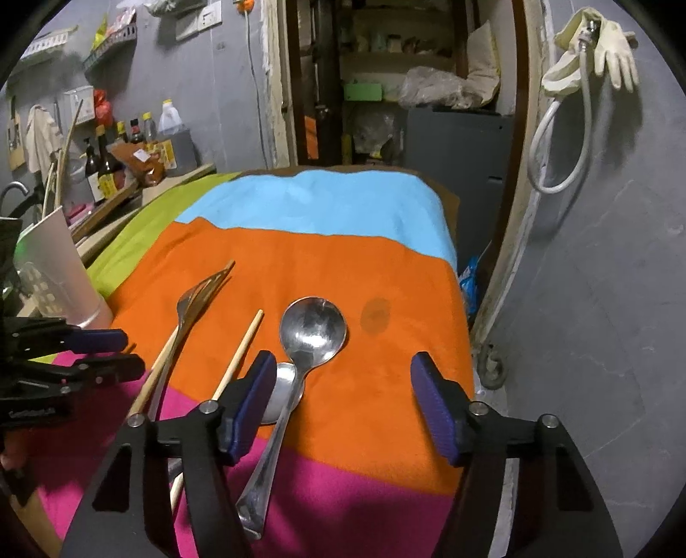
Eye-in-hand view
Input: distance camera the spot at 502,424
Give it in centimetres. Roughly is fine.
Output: 6cm
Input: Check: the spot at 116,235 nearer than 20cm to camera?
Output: no
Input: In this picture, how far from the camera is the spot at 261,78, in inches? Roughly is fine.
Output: 20in
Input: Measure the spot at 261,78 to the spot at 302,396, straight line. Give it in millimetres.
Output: 753mm
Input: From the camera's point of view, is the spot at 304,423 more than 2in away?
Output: yes
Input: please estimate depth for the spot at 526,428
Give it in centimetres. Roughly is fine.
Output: 6cm
